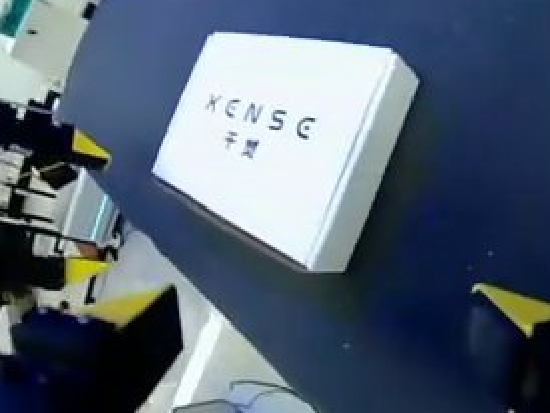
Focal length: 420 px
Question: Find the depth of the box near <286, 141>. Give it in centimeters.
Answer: 28.5 centimeters.

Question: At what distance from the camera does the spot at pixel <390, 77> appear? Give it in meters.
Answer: 0.245 meters.

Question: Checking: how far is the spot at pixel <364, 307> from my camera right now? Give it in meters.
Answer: 0.269 meters.

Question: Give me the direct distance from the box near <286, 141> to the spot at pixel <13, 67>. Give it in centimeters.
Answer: 305.3 centimeters.

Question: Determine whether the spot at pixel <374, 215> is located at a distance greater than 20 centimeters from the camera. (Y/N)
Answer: Y.

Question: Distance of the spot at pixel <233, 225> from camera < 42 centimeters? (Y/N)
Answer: Y.

